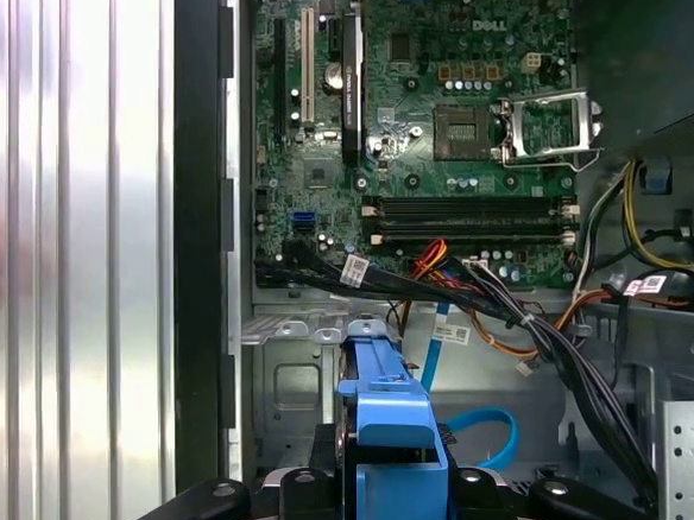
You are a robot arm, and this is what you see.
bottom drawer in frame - no
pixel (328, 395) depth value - 0.362 m
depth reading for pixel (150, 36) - 0.379 m
